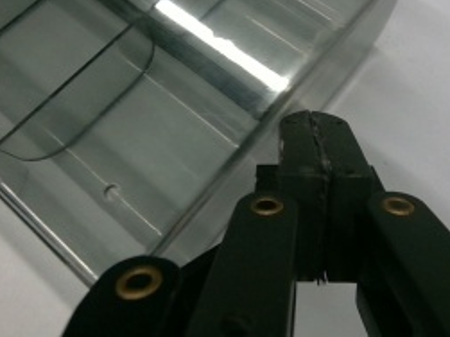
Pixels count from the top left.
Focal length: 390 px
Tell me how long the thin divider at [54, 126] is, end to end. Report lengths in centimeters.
6.6cm
